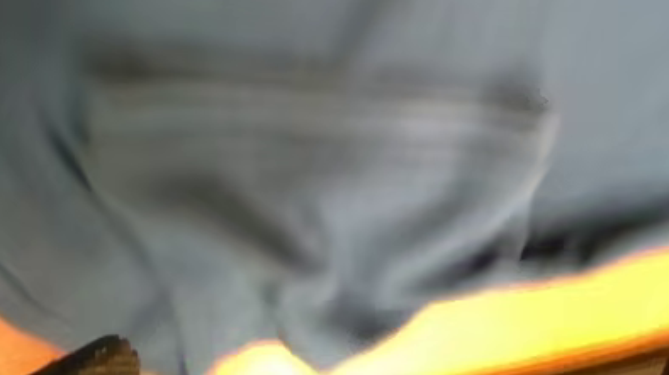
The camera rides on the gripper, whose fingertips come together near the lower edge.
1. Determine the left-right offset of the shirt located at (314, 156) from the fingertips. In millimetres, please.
left: 33 millimetres
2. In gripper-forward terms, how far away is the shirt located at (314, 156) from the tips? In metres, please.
approx. 0.119 metres
